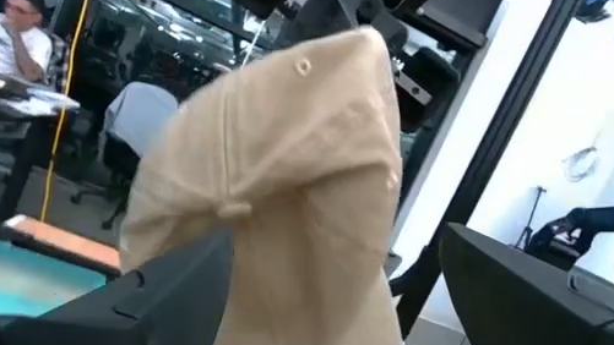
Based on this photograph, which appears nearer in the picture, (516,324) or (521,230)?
(516,324)

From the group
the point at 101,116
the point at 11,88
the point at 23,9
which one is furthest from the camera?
the point at 101,116

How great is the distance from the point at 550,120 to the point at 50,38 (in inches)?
158.27

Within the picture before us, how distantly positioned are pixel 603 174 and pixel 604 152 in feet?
0.589

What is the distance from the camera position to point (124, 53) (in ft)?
11.402

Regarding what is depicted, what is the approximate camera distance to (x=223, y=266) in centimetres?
9.6

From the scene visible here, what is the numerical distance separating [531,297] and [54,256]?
727 mm

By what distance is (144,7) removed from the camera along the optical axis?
3.469 metres

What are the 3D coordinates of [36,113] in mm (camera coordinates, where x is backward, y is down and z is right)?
(-1895, -292, -1333)

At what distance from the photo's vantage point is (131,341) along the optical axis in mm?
56

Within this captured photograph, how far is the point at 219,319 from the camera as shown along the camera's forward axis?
9.4 cm

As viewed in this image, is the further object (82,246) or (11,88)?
(11,88)

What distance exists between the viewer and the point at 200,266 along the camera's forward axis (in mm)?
81

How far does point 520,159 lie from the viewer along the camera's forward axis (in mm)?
3474

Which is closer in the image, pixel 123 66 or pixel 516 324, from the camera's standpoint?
pixel 516 324

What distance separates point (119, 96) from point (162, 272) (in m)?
3.493

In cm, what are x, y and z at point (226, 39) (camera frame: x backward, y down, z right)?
(-368.0, -124.6, -76.1)

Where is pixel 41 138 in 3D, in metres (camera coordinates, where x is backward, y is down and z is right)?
(-2.065, -0.180, -1.425)

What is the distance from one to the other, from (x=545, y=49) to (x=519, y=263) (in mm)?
744

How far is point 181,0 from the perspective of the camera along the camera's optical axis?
3540 millimetres

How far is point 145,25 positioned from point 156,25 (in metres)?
0.095

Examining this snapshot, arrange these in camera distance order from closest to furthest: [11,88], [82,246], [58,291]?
[58,291] → [82,246] → [11,88]

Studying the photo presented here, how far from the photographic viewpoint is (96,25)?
3.380m
